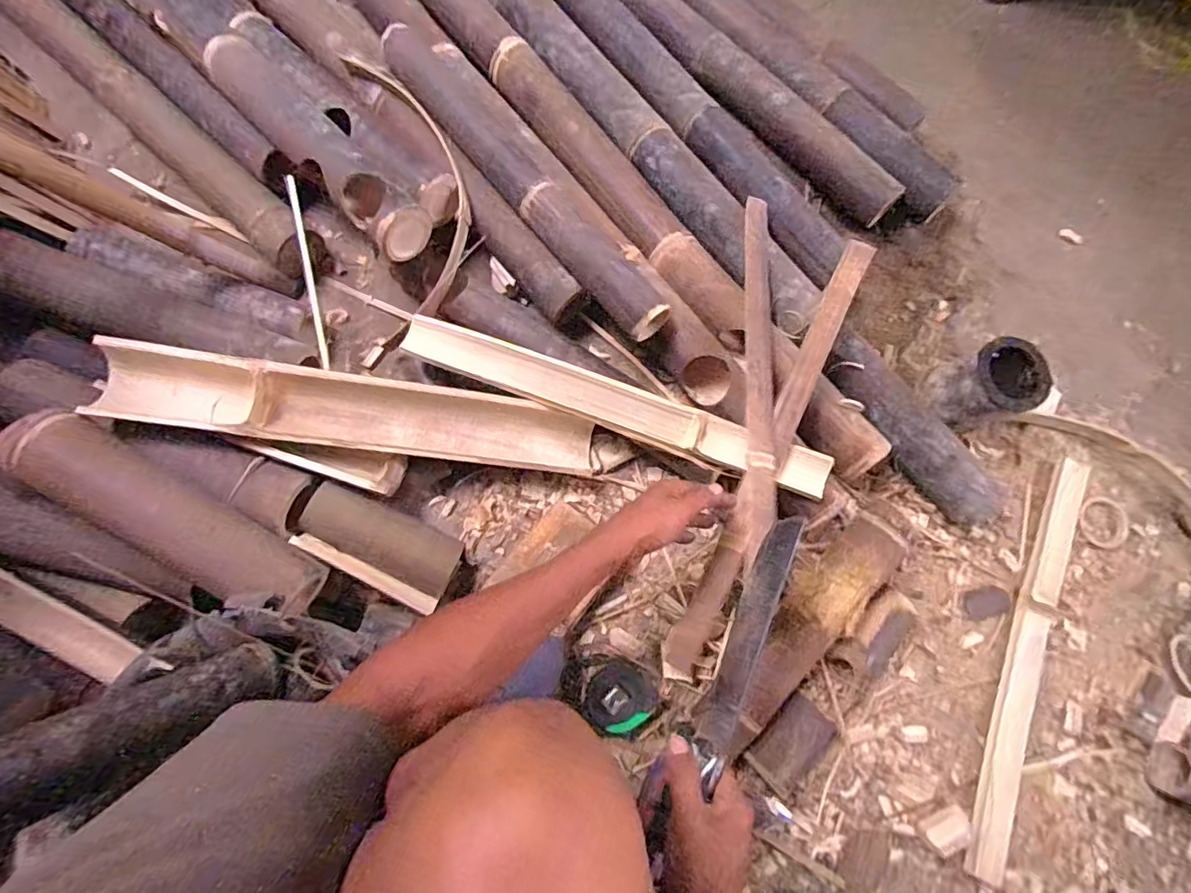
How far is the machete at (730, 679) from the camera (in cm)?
47.7
